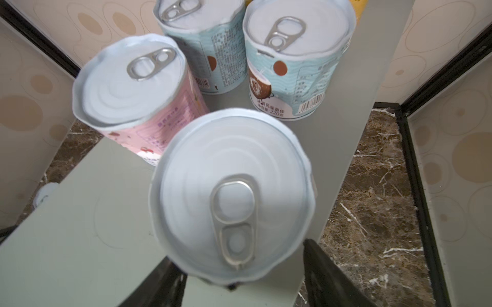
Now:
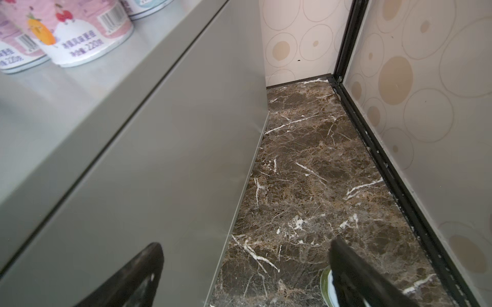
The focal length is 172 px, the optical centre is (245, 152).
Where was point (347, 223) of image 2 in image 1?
[376, 281]
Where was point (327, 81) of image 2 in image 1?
[393, 115]
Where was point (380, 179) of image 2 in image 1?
[420, 249]
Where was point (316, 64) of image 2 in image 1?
[391, 92]
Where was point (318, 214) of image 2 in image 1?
[351, 263]
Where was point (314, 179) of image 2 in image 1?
[355, 227]
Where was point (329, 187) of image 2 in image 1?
[368, 240]
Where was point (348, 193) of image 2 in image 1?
[385, 251]
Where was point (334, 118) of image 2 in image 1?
[391, 165]
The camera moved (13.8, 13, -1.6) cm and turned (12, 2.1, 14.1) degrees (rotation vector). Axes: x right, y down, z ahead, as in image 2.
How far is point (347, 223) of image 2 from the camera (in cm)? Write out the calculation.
Same point in image 1: (376, 281)
Lens distortion: small, but non-square pixels can throw off triangulation
Estimated depth ≈ 35.8 cm
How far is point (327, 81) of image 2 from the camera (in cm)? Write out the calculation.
Same point in image 1: (393, 115)
Lens distortion: small, but non-square pixels can throw off triangulation
Estimated depth ≈ 59.2 cm
